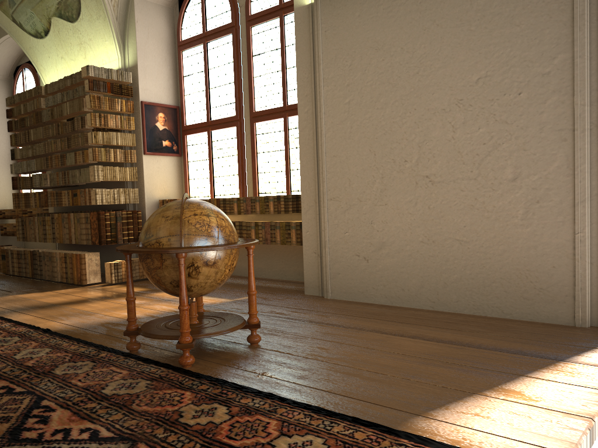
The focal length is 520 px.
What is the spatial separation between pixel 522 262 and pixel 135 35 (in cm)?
793

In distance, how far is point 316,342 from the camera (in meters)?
4.85

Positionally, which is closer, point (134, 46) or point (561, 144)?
point (561, 144)

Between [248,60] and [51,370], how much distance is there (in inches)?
251

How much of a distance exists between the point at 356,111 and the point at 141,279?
5.32 meters

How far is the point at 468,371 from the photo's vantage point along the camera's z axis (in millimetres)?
3903

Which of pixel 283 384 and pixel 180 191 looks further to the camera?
pixel 180 191

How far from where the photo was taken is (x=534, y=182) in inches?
206

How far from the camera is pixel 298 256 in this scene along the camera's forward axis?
8.64m

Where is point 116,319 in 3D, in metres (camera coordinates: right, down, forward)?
(-2.19, 1.02, 6.20)

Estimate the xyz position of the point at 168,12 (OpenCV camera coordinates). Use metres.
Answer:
(-2.56, -4.36, 10.16)

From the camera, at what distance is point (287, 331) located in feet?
17.4

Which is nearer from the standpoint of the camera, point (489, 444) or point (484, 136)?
point (489, 444)

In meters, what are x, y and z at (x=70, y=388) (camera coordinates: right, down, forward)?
(-1.66, 1.12, 3.76)

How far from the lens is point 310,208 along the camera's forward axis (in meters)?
7.24

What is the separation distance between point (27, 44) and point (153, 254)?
9631 millimetres

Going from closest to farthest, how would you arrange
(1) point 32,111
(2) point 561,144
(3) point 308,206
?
(2) point 561,144
(3) point 308,206
(1) point 32,111

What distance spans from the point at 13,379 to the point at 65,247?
27.6ft

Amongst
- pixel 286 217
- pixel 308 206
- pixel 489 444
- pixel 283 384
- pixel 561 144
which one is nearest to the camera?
pixel 489 444

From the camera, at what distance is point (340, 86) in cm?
665

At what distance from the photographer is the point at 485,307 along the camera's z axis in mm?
5643

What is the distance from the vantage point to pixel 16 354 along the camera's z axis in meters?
4.71

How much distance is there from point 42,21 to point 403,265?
9.20 metres
